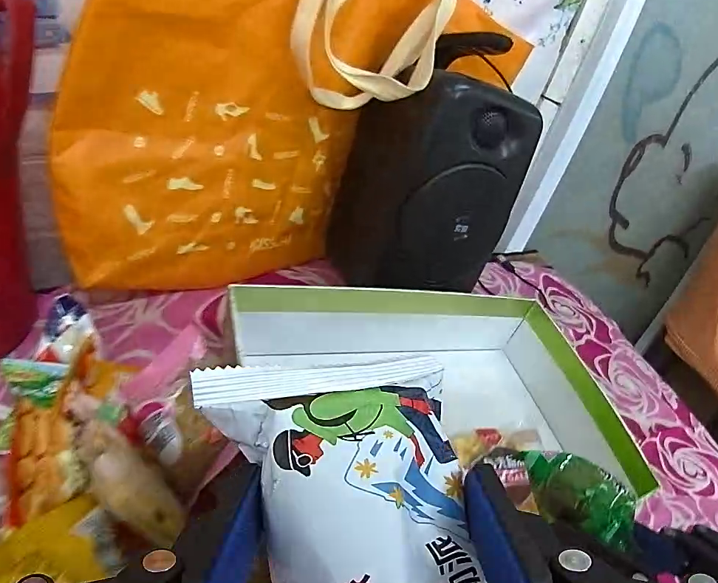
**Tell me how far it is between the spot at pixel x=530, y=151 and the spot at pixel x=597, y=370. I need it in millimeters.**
274

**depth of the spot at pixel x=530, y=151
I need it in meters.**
0.360

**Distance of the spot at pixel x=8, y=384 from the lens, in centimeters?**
22.1

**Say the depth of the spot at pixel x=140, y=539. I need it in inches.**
6.8

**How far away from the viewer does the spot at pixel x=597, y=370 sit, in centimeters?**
47.7

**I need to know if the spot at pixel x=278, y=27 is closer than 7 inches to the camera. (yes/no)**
No

